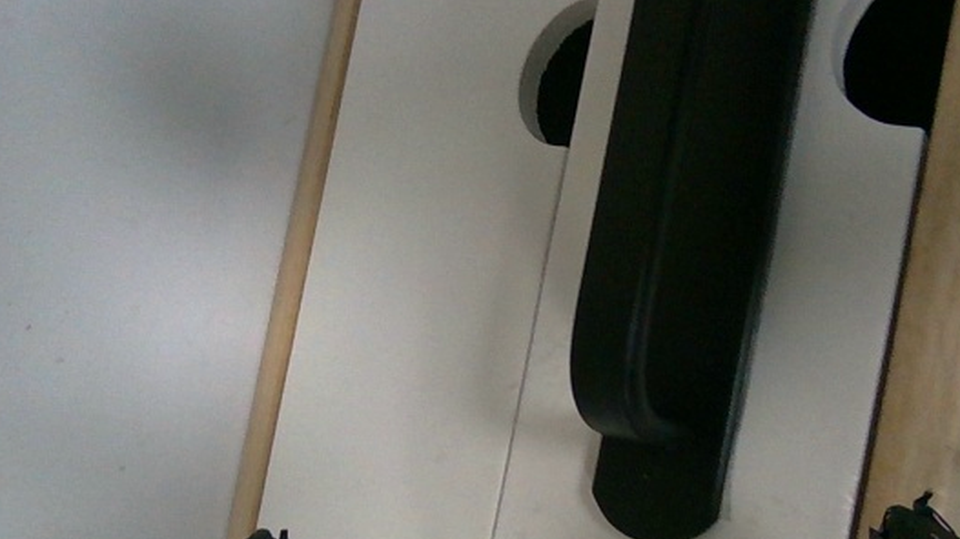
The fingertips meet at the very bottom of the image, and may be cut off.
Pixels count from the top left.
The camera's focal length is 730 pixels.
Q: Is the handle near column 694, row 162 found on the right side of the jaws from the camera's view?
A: yes
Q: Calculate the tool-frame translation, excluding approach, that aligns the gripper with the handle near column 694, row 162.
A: right 1.1 inches, up 1.5 inches
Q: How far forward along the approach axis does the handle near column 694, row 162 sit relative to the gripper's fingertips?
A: 2.2 inches
